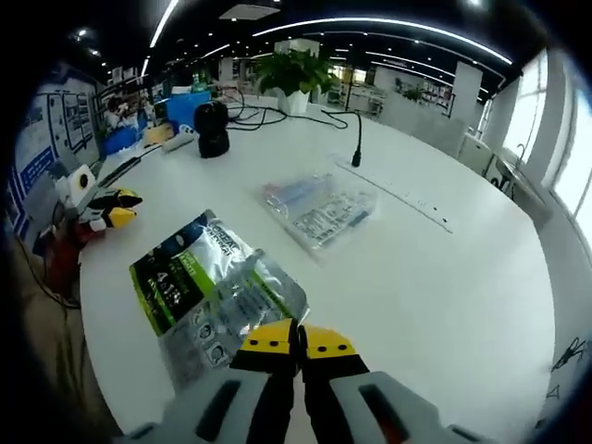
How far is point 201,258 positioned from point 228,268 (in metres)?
0.041

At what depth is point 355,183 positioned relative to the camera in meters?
0.368

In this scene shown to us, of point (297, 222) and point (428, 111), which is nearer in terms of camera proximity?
point (297, 222)

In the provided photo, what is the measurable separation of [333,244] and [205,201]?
22.1 cm

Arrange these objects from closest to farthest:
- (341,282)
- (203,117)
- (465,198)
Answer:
(341,282), (203,117), (465,198)

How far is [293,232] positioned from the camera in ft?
0.869

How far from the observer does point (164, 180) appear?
343 mm

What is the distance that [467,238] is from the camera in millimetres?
286

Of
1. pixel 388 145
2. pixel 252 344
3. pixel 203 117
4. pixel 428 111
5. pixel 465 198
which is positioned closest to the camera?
pixel 252 344

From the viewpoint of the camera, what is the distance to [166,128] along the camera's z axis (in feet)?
1.681

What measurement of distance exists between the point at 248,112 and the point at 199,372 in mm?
957

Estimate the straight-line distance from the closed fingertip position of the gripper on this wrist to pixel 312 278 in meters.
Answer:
0.089

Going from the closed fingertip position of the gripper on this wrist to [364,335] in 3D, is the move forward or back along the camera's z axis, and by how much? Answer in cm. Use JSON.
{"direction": "forward", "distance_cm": 4.4}

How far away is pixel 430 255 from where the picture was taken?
25.2 centimetres

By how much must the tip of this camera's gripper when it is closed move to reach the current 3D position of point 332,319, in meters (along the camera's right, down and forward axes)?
(0.016, 0.038, 0.056)

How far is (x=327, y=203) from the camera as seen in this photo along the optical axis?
29.2 cm

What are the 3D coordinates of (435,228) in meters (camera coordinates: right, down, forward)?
(0.231, 0.000, 0.297)

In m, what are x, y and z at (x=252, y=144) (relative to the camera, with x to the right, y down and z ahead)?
(-0.144, -0.222, 0.475)

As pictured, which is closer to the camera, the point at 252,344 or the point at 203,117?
the point at 252,344

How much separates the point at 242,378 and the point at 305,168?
38.5cm

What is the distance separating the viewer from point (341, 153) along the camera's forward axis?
46.9cm

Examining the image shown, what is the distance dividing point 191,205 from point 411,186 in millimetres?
445

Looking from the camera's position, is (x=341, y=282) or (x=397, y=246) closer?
(x=341, y=282)

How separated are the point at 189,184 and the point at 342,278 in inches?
13.06

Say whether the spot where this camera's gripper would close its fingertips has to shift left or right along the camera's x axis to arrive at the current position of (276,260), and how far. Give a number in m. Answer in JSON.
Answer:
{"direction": "left", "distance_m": 0.047}

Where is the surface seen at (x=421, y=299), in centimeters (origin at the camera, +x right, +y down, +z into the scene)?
(14.3, 8.8, 20.1)

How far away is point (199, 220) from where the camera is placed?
25.8 cm
